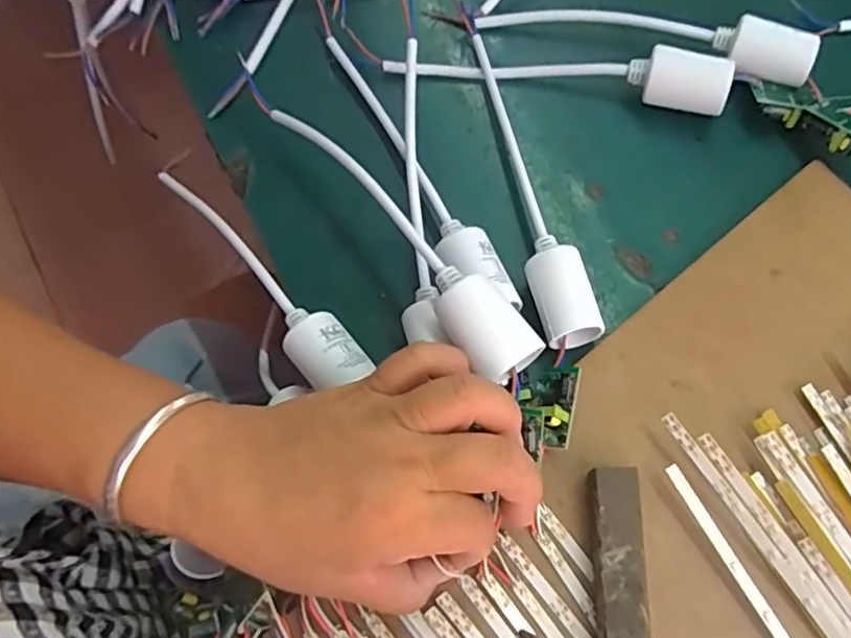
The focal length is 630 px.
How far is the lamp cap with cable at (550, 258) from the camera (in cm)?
32.0
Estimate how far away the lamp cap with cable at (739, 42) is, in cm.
34.0
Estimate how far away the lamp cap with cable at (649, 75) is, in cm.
33.6
